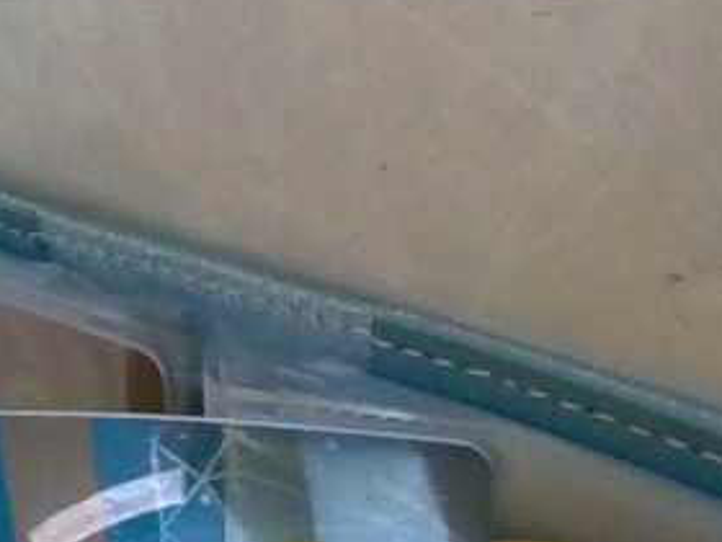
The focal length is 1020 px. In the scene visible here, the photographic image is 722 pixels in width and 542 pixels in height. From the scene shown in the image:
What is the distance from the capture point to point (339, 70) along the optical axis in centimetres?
8.7

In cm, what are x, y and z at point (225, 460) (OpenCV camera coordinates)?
(-1.3, 1.8, 9.7)

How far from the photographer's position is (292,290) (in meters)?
0.099

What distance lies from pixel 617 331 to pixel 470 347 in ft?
0.044

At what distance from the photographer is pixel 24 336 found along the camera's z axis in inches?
4.63

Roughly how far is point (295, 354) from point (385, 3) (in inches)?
1.39

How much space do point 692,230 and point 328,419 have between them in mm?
38

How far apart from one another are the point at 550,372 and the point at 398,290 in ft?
0.053

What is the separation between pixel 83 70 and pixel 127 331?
2.8 cm

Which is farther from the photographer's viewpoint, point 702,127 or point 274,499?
point 274,499

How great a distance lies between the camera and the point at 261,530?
99 mm

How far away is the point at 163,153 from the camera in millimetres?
104

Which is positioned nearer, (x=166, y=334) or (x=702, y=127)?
(x=702, y=127)

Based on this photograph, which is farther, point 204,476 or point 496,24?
point 204,476

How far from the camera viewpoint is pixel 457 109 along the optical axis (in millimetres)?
82

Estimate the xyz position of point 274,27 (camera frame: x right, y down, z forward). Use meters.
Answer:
(-0.008, -0.022, 0.089)

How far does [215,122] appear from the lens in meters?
0.098

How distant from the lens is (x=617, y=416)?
8.3 centimetres

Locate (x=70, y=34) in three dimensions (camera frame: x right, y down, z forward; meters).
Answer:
(-0.030, -0.025, 0.105)

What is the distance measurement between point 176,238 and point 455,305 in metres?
0.033

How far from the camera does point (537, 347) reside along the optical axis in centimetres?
8.7
